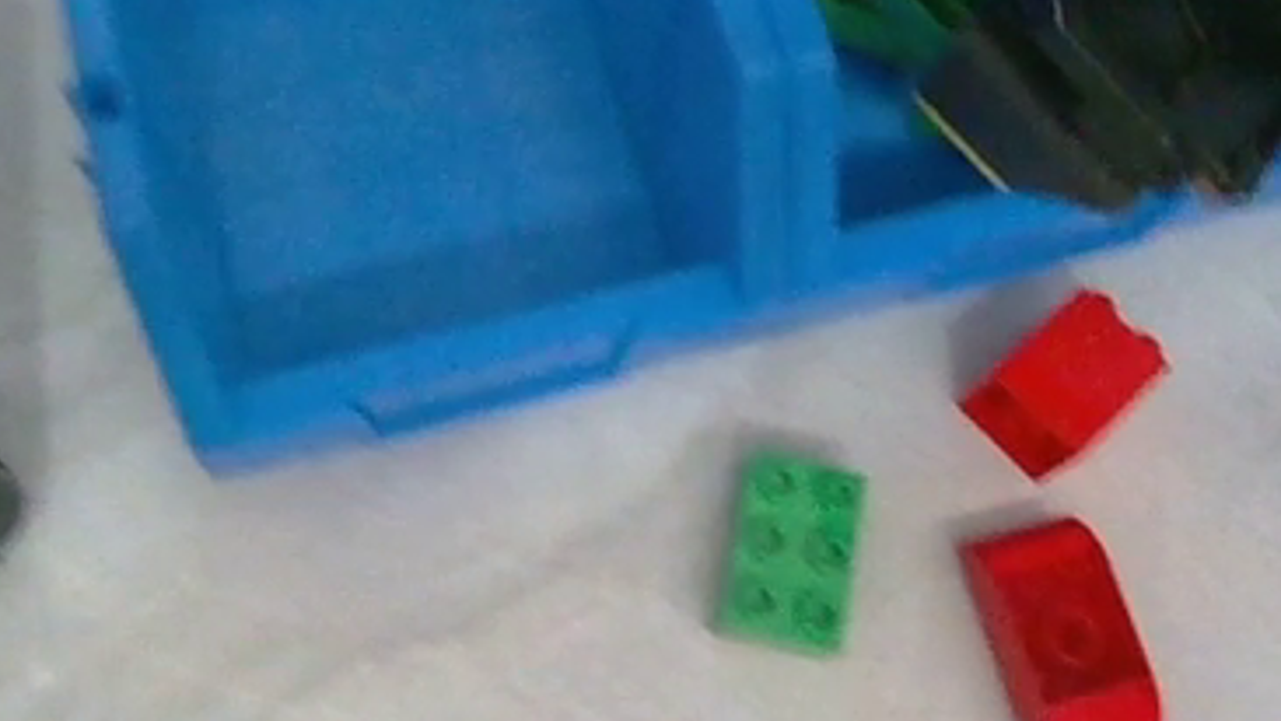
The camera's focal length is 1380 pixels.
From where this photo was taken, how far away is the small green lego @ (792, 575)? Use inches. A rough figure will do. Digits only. 14
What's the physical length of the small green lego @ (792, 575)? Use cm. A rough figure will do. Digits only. 5
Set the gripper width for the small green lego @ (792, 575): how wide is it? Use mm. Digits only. 32
